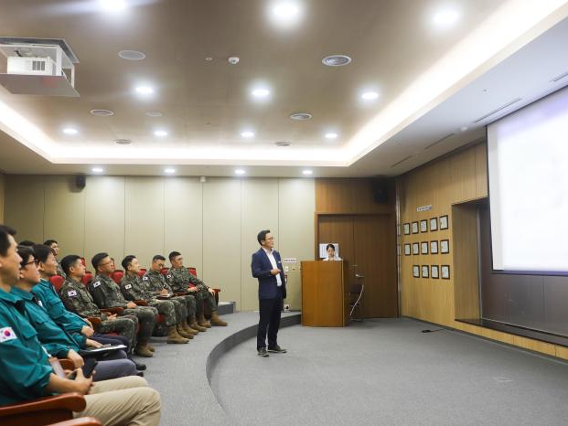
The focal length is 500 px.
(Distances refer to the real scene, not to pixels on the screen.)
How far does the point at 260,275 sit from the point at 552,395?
10.4ft

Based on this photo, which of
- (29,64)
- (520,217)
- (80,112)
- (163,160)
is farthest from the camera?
(163,160)

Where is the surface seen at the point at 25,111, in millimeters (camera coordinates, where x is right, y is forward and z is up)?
(-3583, 6897, 1399)

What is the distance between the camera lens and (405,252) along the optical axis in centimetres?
1024

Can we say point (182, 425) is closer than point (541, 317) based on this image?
Yes

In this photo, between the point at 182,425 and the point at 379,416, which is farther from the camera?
the point at 379,416

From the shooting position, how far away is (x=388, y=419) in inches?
143

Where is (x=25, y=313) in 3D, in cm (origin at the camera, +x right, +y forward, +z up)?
(-115, 221, -44)

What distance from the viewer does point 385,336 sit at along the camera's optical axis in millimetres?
7662

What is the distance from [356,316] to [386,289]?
35.1 inches

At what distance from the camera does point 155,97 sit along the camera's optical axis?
6.31 meters

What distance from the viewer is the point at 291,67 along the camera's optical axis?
540cm

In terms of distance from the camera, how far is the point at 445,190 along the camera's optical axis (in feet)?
27.5

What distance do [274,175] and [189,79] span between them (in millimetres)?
4778

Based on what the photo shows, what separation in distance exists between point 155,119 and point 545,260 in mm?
5396

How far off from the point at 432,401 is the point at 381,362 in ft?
5.30

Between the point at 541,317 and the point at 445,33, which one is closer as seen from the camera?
the point at 445,33

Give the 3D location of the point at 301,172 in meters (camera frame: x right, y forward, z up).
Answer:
(0.35, 9.99, 0.81)

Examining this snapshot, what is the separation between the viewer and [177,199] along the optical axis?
10.3 metres

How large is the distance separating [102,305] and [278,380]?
6.50ft

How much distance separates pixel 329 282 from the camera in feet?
28.1

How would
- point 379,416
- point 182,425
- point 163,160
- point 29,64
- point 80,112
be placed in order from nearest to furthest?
point 182,425 < point 379,416 < point 29,64 < point 80,112 < point 163,160

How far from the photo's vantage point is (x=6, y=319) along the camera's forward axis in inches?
73.5
